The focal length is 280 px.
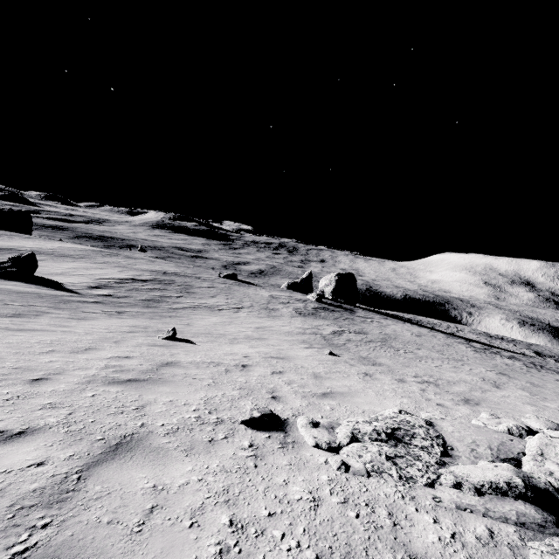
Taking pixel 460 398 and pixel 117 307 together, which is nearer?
pixel 460 398

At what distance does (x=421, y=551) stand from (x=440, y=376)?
10.3m

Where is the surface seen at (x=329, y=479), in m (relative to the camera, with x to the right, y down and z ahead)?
(0.54, 2.14, 2.99)

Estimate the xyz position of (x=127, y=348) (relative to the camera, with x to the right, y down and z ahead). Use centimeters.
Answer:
(-446, 200, 817)

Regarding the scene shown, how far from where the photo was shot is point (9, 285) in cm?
1842

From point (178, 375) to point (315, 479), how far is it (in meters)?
4.31

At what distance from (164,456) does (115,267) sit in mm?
39107

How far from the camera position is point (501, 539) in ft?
7.80

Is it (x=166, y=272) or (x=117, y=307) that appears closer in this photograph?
(x=117, y=307)

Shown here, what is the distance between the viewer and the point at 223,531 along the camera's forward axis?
2104mm

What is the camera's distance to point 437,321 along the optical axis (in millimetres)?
61375

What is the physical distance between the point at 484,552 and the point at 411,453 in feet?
4.26

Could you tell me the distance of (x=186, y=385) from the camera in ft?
18.7

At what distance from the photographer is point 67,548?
178 centimetres

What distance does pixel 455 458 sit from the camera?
3.60m

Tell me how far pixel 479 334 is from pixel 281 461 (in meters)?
63.7

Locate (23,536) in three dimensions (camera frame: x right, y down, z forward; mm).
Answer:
(-1662, 1667, 1812)

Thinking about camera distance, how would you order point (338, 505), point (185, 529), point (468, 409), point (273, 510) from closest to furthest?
point (185, 529) → point (273, 510) → point (338, 505) → point (468, 409)

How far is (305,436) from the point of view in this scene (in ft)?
12.8

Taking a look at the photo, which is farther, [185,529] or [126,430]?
[126,430]

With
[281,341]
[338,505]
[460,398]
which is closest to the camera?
[338,505]

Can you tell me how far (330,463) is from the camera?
333cm

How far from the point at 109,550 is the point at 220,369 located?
5.84m
